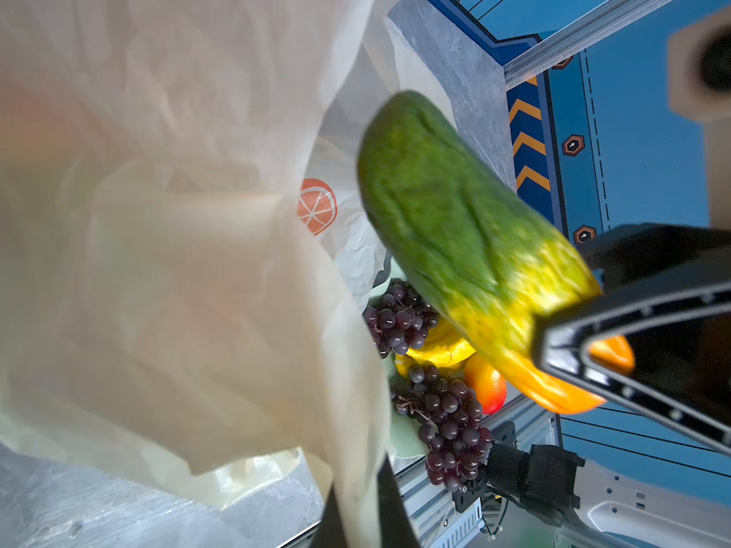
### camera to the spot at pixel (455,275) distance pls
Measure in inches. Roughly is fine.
4 inches.

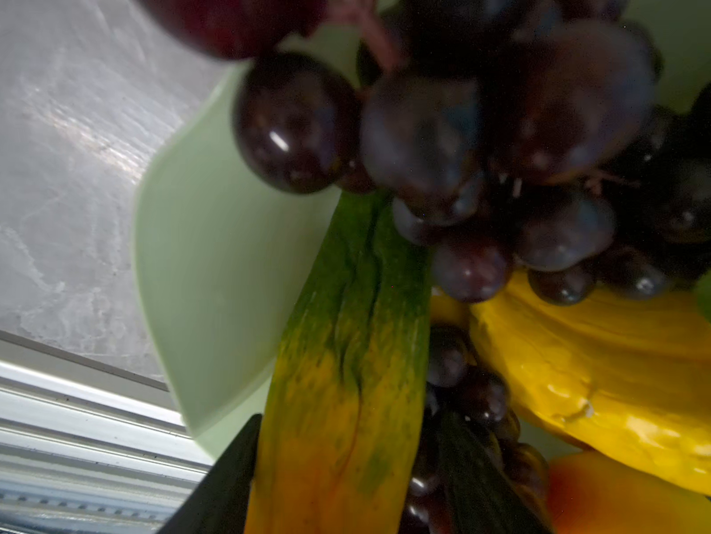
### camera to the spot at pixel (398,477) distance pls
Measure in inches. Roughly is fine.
3 inches.

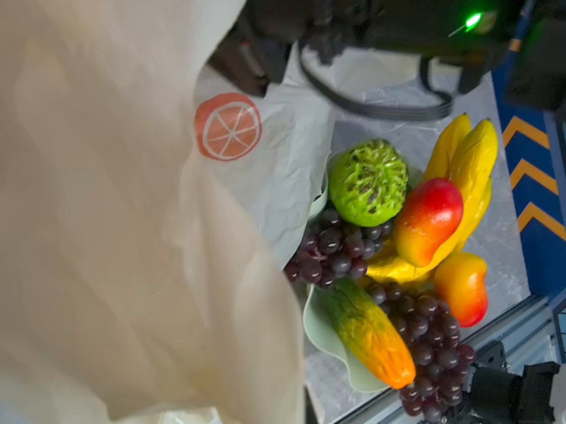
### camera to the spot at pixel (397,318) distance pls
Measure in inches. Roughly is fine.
13 inches.

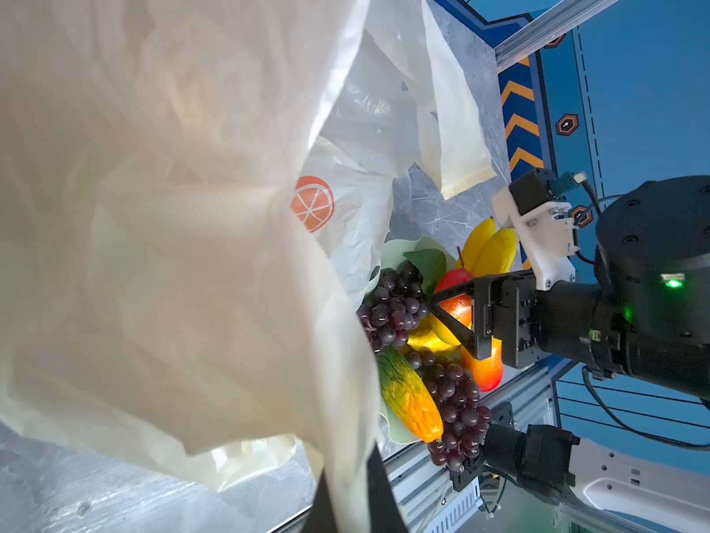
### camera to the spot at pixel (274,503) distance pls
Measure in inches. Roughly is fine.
12 inches.

